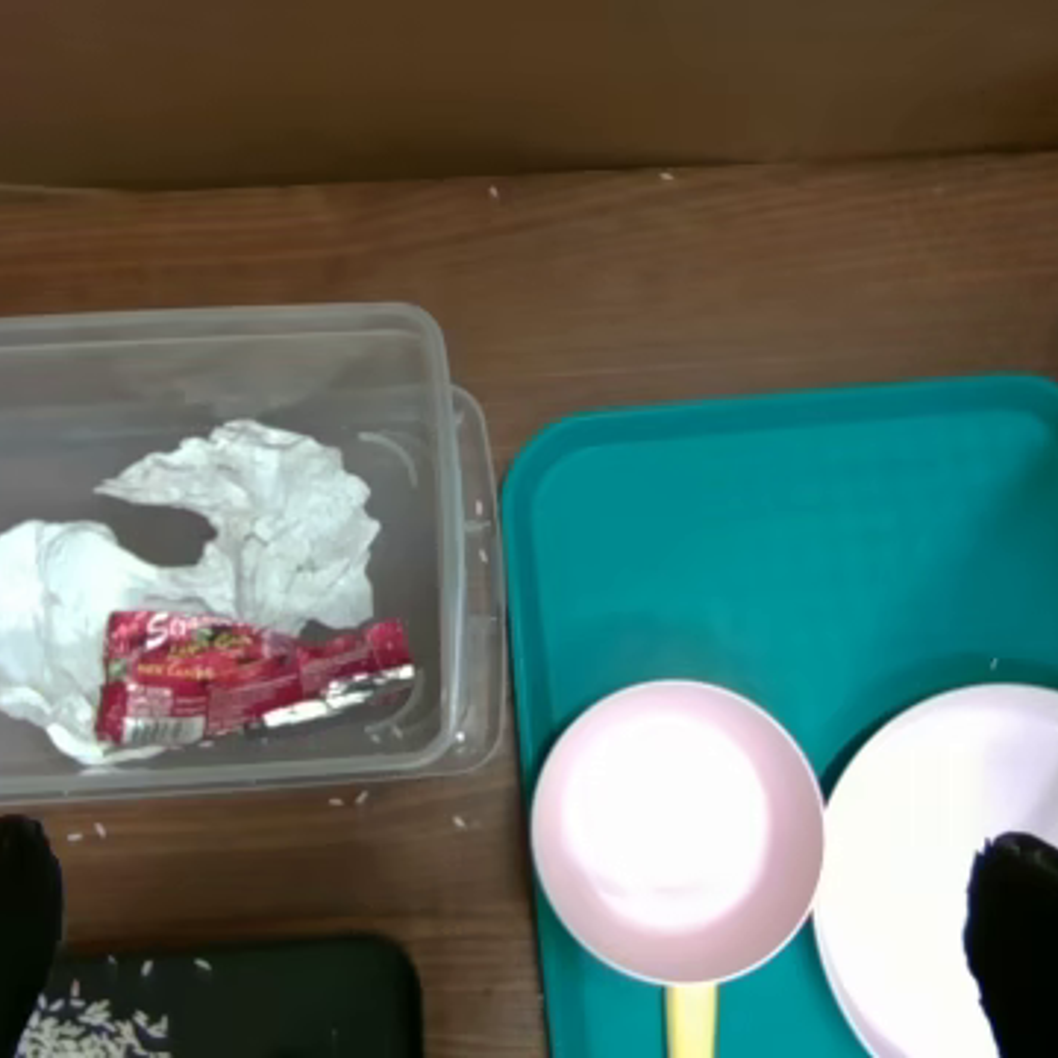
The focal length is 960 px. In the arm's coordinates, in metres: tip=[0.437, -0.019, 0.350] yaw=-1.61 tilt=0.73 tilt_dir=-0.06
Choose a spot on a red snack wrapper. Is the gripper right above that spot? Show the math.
Red snack wrapper: pixel (210, 677)
Spot straight below the gripper: (501, 817)
Gap right in the image ≈ -0.129 m
Gap up in the image ≈ 0.059 m
Image right, in the arm's axes = (cos(yaw), sin(yaw)) = (cos(-1.61), sin(-1.61)) = (-0.039, -0.999)
Image up, in the arm's axes = (-sin(yaw), cos(yaw)) = (0.999, -0.039)
Move = gap right · image right + gap up · image up = -0.129 · (-0.039, -0.999) + 0.059 · (0.999, -0.039) = (0.064, 0.127) m
Goal = tip + move = (0.437, -0.019) + (0.064, 0.127) = (0.501, 0.108) m
Length of the move = √(0.064² + 0.127²) = 0.142 m
Lined up (within 0.02 m)? 0.142 ≥ 0.02, so no
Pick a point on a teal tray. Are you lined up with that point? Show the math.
Teal tray: pixel (844, 553)
Spot straight below the gripper: (501, 817)
Gap right in the image ≈ 0.166 m
Gap up in the image ≈ 0.124 m
Image right, in the arm's axes = (cos(yaw), sin(yaw)) = (cos(-1.61), sin(-1.61)) = (-0.039, -0.999)
Image up, in the arm's axes = (-sin(yaw), cos(yaw)) = (0.999, -0.039)
Move = gap right · image right + gap up · image up = 0.166 · (-0.039, -0.999) + 0.124 · (0.999, -0.039) = (0.117, -0.171) m
Goal = tip + move = (0.437, -0.019) + (0.117, -0.171) = (0.554, -0.190) m
Length of the move = √(0.117² + (-0.171)²) = 0.207 m
Lined up (within 0.02 m)? 0.207 ≥ 0.02, so no
